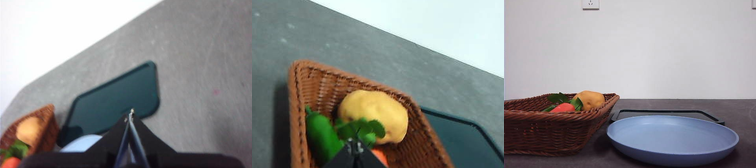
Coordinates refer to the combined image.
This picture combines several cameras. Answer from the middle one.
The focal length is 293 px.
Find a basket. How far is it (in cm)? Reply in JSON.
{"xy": [302, 128], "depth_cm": 27.9}
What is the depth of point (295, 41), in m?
0.541
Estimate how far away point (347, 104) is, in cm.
35.7
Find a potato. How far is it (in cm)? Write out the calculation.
Position in the image: (373, 115)
Edge pixels: (346, 95), (405, 135)
Span in the image = sqrt((405 - 346)^2 + (135 - 95)^2) = 71 px
Real span: about 9.0 cm
Depth = focal length * real span / span in the image = 293 * 9.0 / 71 = 37.1 cm
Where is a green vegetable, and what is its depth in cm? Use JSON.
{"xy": [321, 135], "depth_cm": 30.4}
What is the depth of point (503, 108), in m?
0.816
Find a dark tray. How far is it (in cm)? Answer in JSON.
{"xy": [472, 152], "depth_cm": 52.6}
